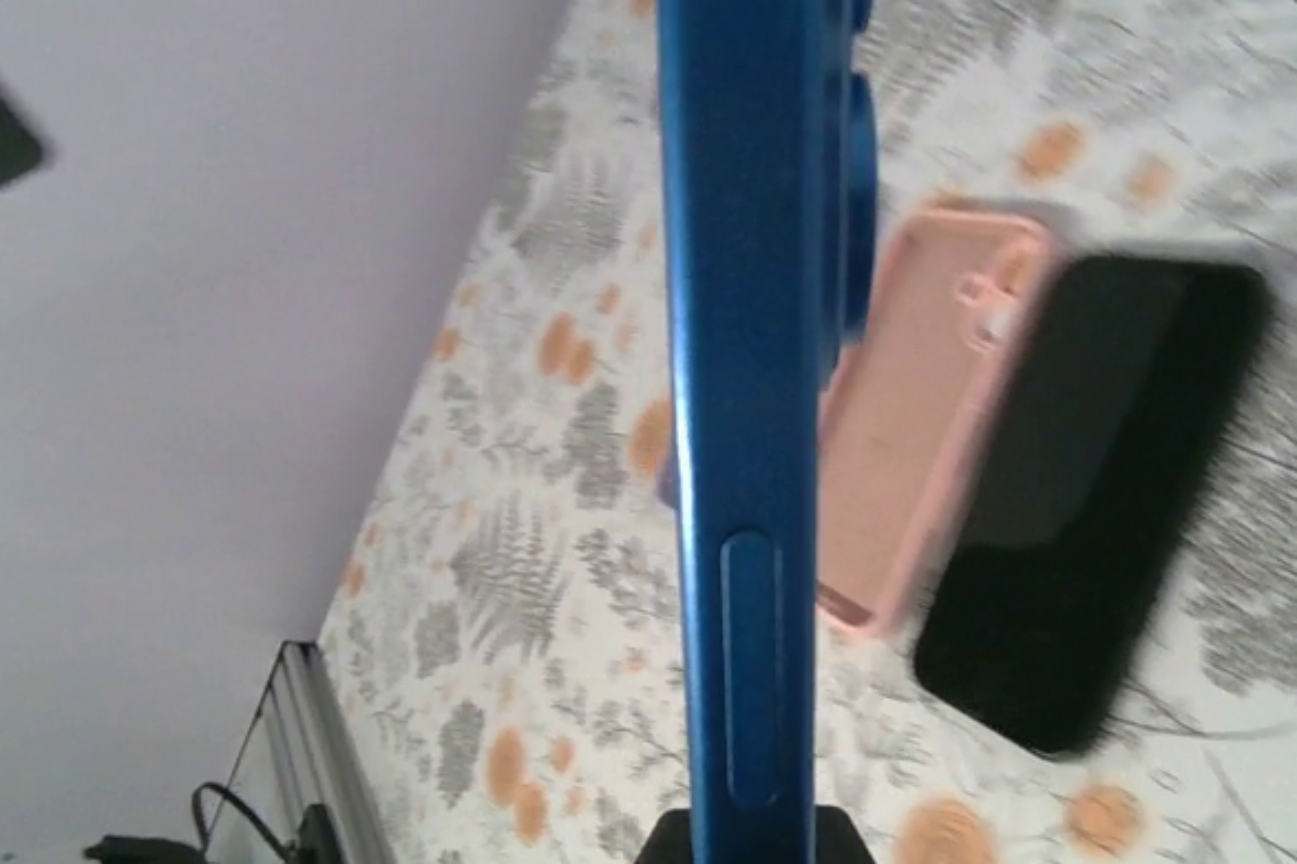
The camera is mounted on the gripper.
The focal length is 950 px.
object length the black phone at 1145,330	146mm.
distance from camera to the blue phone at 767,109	43mm.
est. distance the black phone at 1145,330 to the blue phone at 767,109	261mm.
